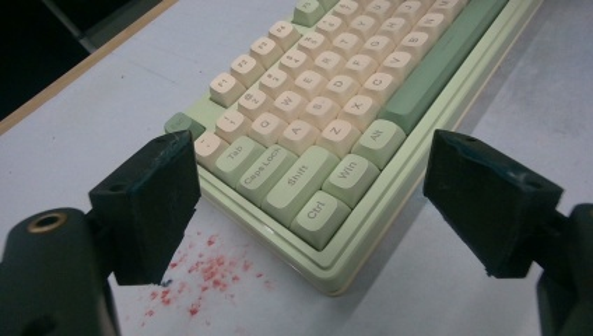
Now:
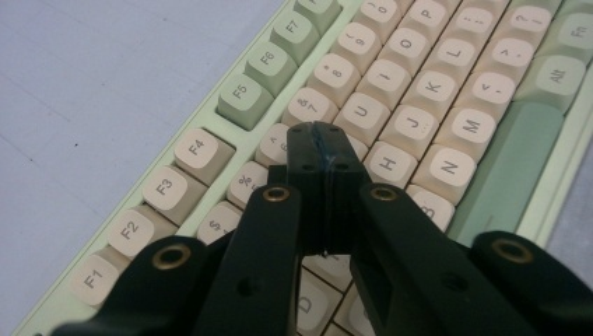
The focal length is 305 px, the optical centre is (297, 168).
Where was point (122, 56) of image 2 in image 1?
[230, 29]
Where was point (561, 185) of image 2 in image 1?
[505, 27]
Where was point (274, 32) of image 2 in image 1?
out of view
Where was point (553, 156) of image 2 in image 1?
[500, 14]
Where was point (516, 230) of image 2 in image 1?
[474, 49]
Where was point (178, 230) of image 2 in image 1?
[267, 68]
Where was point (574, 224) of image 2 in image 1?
[527, 64]
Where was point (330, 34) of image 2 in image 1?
out of view
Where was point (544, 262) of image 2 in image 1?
on the gripper
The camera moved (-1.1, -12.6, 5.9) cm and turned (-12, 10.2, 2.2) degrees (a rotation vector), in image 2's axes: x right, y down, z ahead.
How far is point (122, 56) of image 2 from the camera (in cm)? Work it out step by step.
Same point in image 1: (230, 29)
Lens distortion: small
Corrected for the turn = (230, 29) rotated by (12, -10.2, -2.2) degrees = (148, -66)
Disparity in y = -66 - 56 = -122 px
Pixels from centre = -66 - 168 = -234 px
Depth = (focal length * move down - pixels from centre * move ahead) / disparity = (305 * (-12.6) - (-234) * 5.9) / (-122) = (-3843 - (-1380.6)) / (-122) = -2462.4 / (-122) = 20.2 cm
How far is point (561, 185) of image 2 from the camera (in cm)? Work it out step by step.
Same point in image 1: (505, 27)
Lens distortion: small
Corrected for the turn = (505, 27) rotated by (12, -10.2, -2.2) degrees = (447, -47)
Disparity in y = -47 - 185 = -232 px
Pixels from centre = -47 - 168 = -215 px
Depth = (focal length * move down - pixels from centre * move ahead) / disparity = (305 * (-12.6) - (-215) * 5.9) / (-232) = (-3843 - (-1268.5)) / (-232) = -2574.5 / (-232) = 11.1 cm
